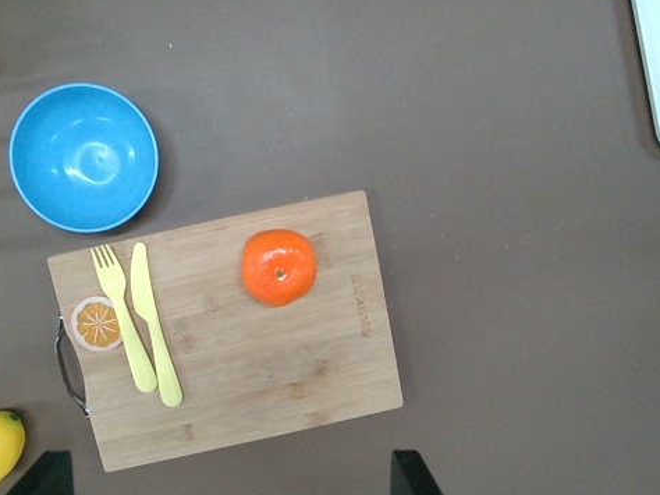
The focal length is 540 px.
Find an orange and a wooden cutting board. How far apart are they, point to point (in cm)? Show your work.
Orange: at (280, 265), depth ≈ 50.0 cm
Wooden cutting board: at (265, 371), depth ≈ 56.8 cm
Gap across the image ≈ 11.3 cm
Depth gap = 56.8 - 50.0 = 6.8 cm
Distance = √(gap across the image² + depth gap²) = √(11.3² + 6.8²) = 13.2 cm
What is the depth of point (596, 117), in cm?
57.1
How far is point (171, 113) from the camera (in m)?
0.545
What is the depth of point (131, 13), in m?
0.531
